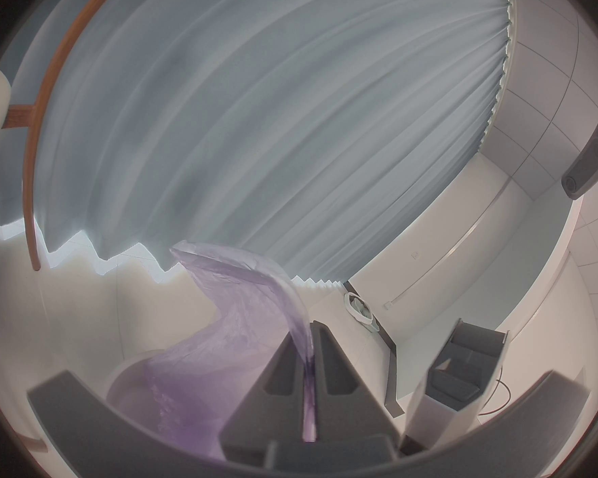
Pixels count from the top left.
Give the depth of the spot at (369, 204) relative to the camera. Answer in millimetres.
Around 956 mm.

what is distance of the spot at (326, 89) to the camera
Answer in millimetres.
Around 334 mm.

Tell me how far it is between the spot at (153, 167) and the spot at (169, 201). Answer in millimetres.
Around 120 mm.

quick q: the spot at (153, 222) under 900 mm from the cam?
Yes.

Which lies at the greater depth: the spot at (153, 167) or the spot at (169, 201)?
The spot at (169, 201).

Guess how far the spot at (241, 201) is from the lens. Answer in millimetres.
Around 553 mm.

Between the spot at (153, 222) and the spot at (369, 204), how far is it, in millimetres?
Around 998 mm.

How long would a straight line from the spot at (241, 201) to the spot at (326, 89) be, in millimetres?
Around 406 mm.

